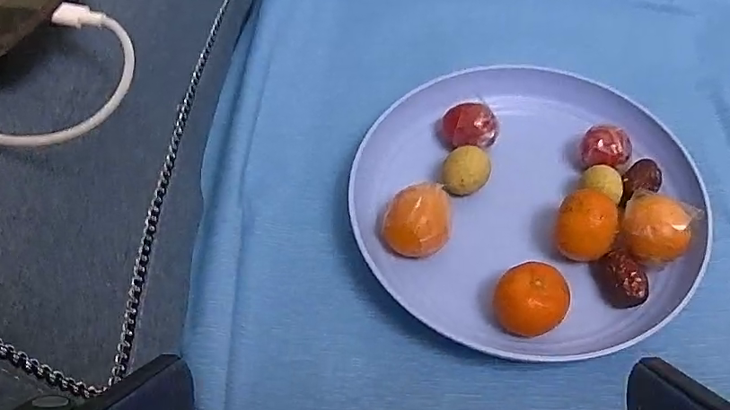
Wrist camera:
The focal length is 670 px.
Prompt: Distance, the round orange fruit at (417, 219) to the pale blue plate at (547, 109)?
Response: roughly 0.131 meters

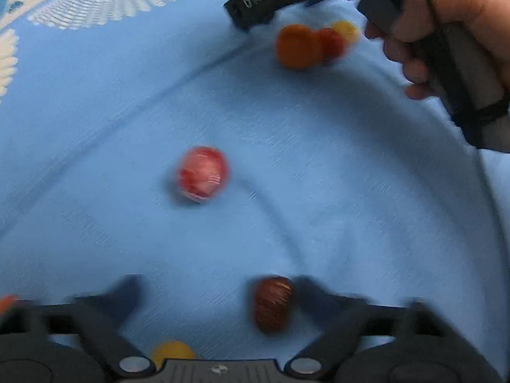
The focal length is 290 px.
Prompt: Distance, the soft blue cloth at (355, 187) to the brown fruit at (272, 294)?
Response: roughly 0.081 meters

